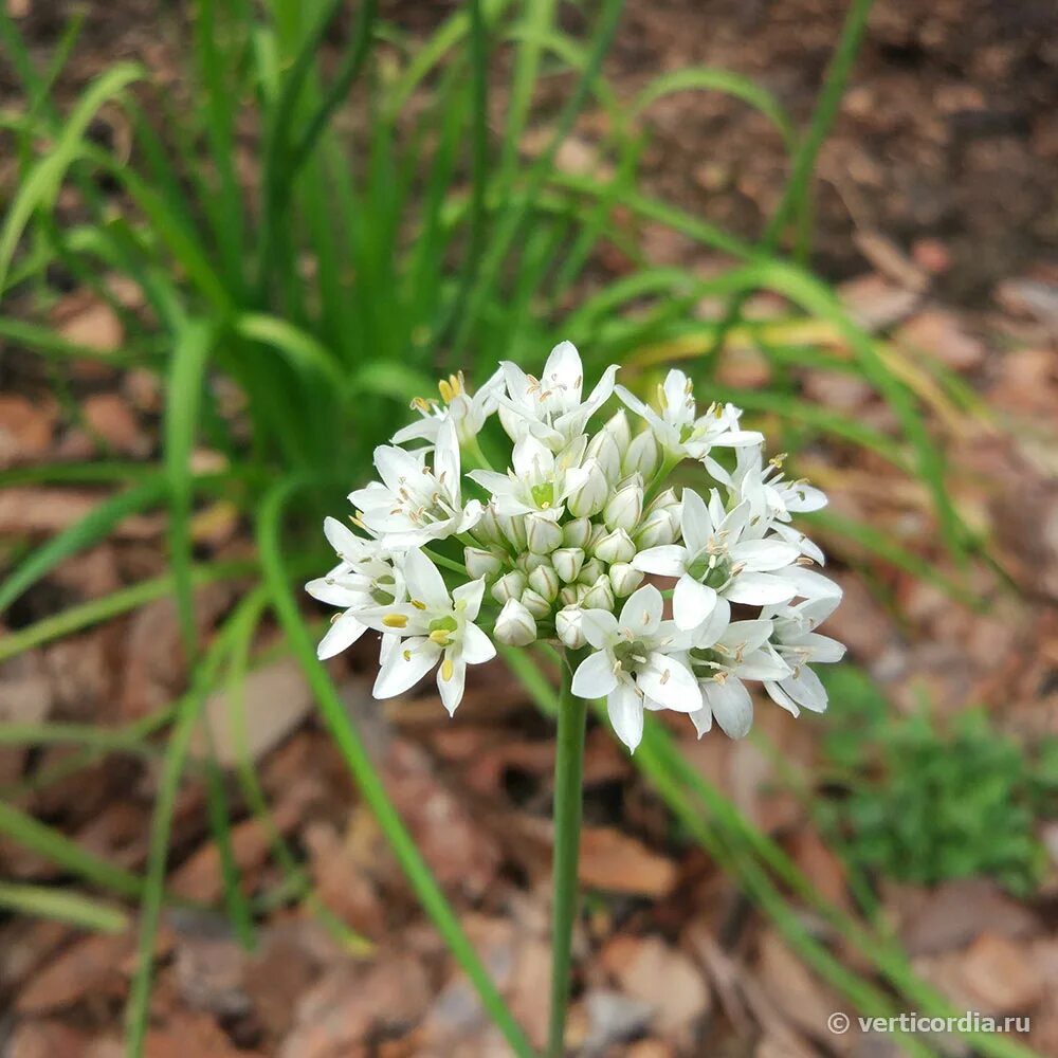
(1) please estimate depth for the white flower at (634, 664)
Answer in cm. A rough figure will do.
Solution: about 13 cm
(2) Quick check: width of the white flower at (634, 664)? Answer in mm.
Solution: about 13 mm
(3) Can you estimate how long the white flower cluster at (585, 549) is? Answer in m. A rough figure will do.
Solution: about 0.05 m
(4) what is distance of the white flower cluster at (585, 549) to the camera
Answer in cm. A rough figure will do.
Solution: about 13 cm
